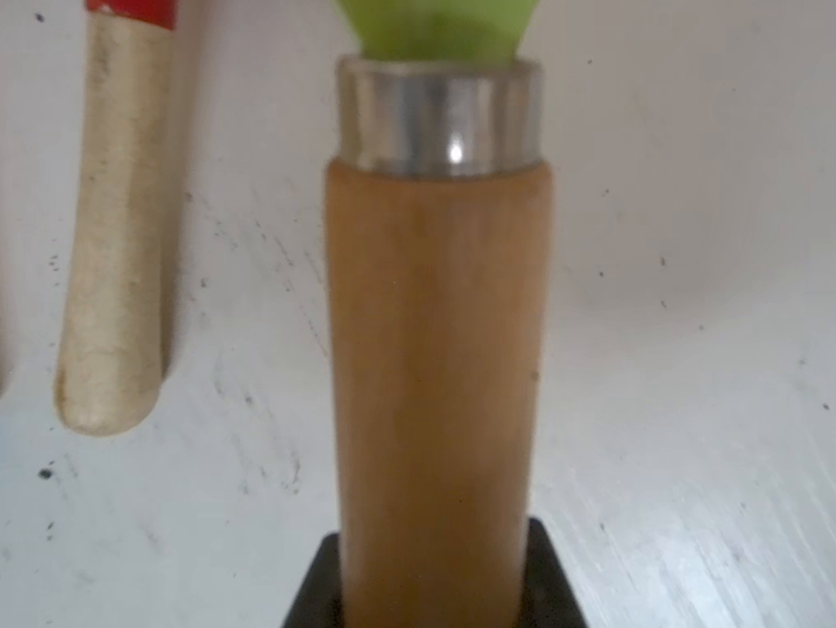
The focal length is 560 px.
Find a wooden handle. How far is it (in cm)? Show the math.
Position in the image: (108, 359)
Endpoints: (103, 435), (142, 21)
Span in pixels = sqrt((142 - 103)**2 + (435 - 21)**2) = 416 px
Real span ~ 8.7 cm
Depth = focal length * real span / span in pixels = 560 * 8.7 / 416 = 11.7 cm
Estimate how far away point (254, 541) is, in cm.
14.2
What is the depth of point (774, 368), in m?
0.127
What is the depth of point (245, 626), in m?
0.143
